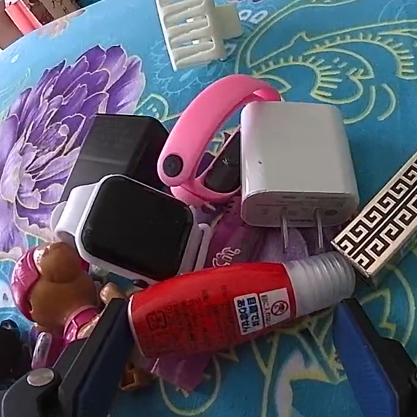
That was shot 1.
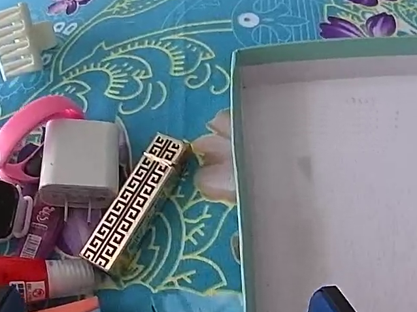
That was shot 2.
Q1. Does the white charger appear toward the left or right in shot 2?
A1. left

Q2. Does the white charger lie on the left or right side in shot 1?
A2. right

